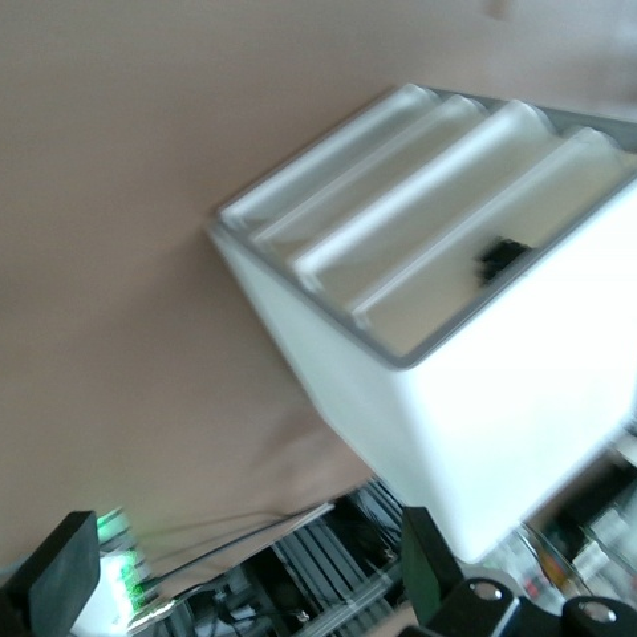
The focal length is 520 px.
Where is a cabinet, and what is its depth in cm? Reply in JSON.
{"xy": [481, 385], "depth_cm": 34.4}
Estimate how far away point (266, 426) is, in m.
0.699
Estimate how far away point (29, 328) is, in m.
0.470
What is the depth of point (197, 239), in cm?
51.5
